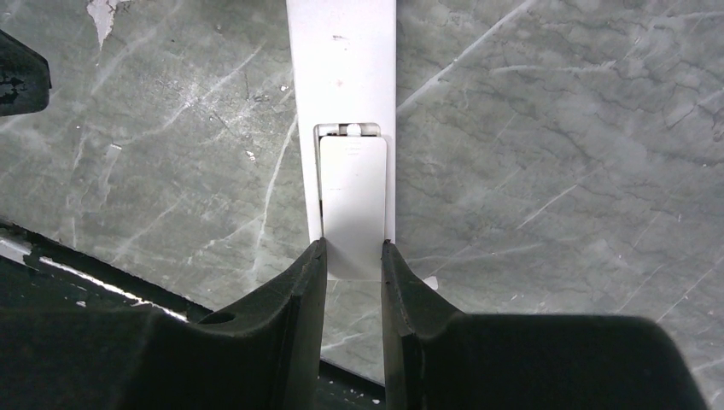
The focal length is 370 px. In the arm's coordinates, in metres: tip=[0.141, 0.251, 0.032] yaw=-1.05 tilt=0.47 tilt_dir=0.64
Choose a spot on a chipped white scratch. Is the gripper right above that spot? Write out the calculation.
Chipped white scratch: pixel (430, 81)
Going straight down, the gripper lands at: (354, 249)
Offset right in the image ≈ 0.029 m
Offset up in the image ≈ 0.063 m
Image right, in the arm's axes = (cos(yaw), sin(yaw)) = (cos(-1.05), sin(-1.05)) = (0.498, -0.867)
Image up, in the arm's axes = (-sin(yaw), cos(yaw)) = (0.867, 0.498)
Move = offset right × image right + offset up × image up = 0.029 × (0.498, -0.867) + 0.063 × (0.867, 0.498) = (0.069, 0.006) m
New position = tip + move = (0.141, 0.251) + (0.069, 0.006) = (0.210, 0.257) m
Length of the move = √(0.069² + 0.006²) = 0.069 m
Lined up (within 0.02 m)? 0.069 ≥ 0.02, so no
